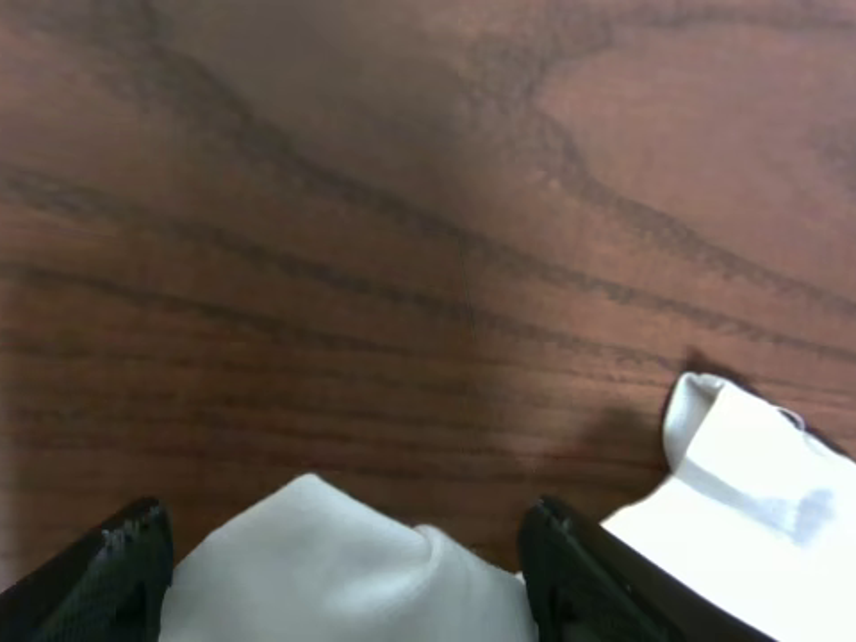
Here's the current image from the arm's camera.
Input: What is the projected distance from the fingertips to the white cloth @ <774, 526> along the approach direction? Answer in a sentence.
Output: Projected onto the approach axis, the distance from the fingertips to the white cloth @ <774, 526> comes to 0.031 meters.
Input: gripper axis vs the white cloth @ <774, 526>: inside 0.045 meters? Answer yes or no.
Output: No
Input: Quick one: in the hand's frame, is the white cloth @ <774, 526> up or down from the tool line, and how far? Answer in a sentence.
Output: The gripper's vertical error to the white cloth @ <774, 526>, expressed in its own frame, is 0.032 meters down.
